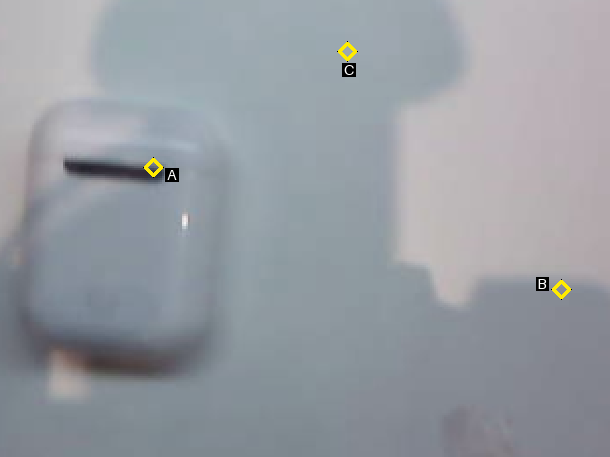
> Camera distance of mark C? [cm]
19.1
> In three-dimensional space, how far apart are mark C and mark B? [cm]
7.4
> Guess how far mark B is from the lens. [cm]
19.3
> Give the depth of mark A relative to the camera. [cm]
16.9
